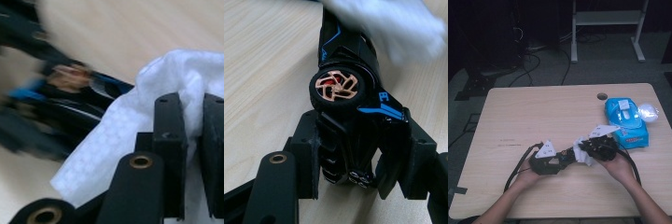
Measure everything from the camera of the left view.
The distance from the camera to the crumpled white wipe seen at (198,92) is 9.1 centimeters.
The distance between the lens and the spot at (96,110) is 14.5 centimeters.
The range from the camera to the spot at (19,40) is 16.2 centimeters.
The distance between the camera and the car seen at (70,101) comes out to 14.5 centimeters.
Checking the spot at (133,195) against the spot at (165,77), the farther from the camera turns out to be the spot at (165,77).
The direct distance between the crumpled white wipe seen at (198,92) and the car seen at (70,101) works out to 7.2 centimeters.
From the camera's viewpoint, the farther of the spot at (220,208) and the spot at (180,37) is the spot at (180,37).
